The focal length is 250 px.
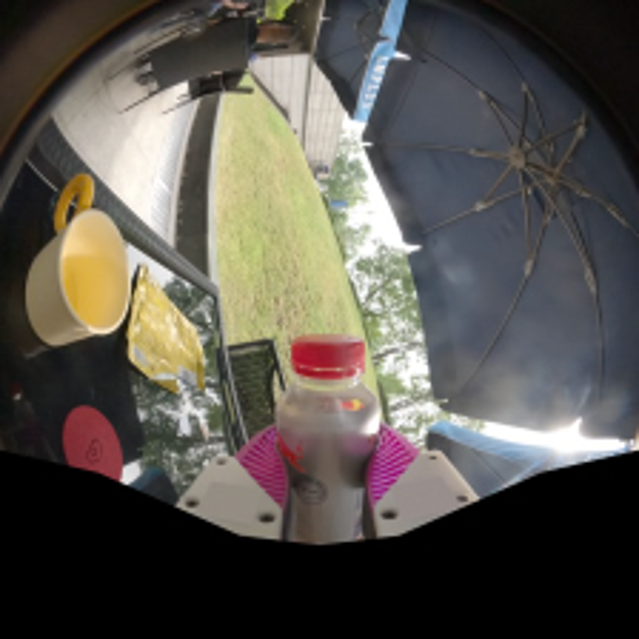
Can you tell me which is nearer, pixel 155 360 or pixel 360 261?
pixel 155 360

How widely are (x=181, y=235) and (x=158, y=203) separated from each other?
1.433 feet

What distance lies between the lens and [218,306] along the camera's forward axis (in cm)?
68.9

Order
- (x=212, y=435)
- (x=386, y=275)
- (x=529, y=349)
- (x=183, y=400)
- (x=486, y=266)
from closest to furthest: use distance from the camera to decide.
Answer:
(x=183, y=400) → (x=212, y=435) → (x=529, y=349) → (x=486, y=266) → (x=386, y=275)

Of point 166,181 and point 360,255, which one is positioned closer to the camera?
point 166,181

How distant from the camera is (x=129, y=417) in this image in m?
0.20

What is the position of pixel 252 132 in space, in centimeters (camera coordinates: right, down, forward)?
(-133.0, -367.2, 374.9)

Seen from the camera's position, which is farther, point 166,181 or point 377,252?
point 377,252

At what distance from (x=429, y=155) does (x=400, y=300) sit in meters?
3.67

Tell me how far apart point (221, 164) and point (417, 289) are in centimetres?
298.4

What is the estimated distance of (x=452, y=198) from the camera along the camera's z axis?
152.0 cm

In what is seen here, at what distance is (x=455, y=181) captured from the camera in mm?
1447

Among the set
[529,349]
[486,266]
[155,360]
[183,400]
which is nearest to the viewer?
[155,360]

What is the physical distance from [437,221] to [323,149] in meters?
6.05

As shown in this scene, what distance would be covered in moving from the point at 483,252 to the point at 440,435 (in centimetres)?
135.7

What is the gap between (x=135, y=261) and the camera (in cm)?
27.0

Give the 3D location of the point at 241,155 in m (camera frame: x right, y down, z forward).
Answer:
(-1.289, -2.671, 3.284)

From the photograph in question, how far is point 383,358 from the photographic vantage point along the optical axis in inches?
195.57

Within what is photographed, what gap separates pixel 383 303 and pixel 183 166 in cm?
435.8

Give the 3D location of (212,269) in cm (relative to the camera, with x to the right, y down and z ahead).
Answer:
(-99.4, -45.7, 213.4)

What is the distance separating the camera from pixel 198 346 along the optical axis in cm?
45.4

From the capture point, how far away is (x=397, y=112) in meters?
1.58

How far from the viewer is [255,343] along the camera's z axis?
0.97 meters
